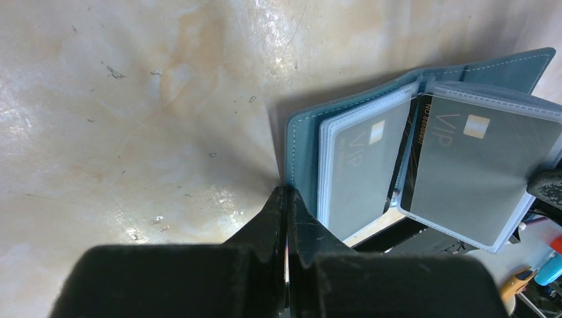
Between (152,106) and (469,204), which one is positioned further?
(469,204)

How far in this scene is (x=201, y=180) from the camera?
125 mm

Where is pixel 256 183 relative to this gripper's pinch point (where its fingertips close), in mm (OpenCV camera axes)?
(-14, -7, -9)

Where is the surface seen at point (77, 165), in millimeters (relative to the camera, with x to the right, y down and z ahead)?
(-72, 2, 99)

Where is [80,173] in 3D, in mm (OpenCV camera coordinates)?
(-73, 5, 101)

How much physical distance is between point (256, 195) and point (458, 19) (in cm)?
12.9

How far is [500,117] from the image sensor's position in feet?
0.406

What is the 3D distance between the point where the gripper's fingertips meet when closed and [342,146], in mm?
41

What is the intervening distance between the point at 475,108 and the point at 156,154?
0.138 metres

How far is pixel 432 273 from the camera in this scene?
3.1 cm

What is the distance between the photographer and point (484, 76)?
156 millimetres

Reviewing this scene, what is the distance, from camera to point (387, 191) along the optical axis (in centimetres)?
17.5

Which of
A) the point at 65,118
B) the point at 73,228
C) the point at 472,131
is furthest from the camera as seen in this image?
the point at 472,131

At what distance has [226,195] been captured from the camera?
0.136 metres

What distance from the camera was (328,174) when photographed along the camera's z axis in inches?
5.39

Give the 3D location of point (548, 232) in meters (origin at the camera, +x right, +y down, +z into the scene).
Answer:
(0.473, 0.133, 0.510)

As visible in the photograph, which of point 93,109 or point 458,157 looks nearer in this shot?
point 93,109

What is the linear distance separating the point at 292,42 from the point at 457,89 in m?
0.082

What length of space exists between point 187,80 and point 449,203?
0.150m

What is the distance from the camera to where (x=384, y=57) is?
128mm

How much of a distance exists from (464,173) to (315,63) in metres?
0.097

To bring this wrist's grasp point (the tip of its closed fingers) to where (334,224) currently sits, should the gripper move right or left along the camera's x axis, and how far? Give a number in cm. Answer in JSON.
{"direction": "right", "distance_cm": 2.8}

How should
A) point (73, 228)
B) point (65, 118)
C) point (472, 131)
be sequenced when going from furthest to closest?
point (472, 131)
point (73, 228)
point (65, 118)

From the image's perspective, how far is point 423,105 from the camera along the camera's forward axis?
14.1cm

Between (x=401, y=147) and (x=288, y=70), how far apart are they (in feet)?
0.268

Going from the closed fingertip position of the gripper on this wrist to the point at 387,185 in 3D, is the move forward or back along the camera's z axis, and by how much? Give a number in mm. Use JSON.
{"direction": "forward", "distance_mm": 22}
